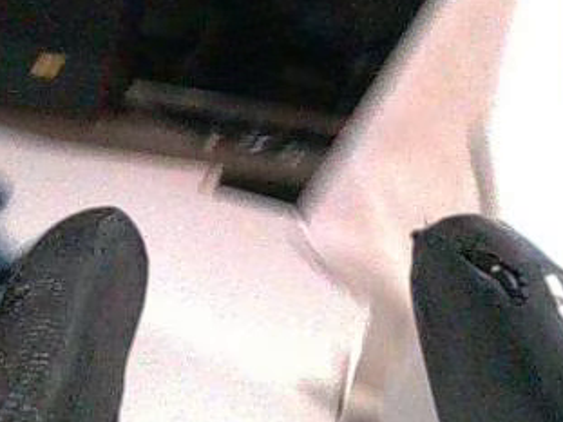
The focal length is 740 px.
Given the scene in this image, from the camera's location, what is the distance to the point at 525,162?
253 mm

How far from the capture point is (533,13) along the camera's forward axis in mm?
254

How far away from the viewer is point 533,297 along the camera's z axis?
74 millimetres

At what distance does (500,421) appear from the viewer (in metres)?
0.076

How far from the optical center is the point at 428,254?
9.7cm

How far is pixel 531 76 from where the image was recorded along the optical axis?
255 mm

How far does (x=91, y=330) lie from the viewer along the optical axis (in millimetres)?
72

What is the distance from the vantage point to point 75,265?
7.8 cm
